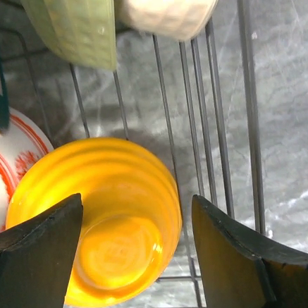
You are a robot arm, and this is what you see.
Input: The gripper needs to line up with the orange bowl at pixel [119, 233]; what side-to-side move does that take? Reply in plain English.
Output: 0.9 centimeters left to line up with the orange bowl at pixel [119, 233].
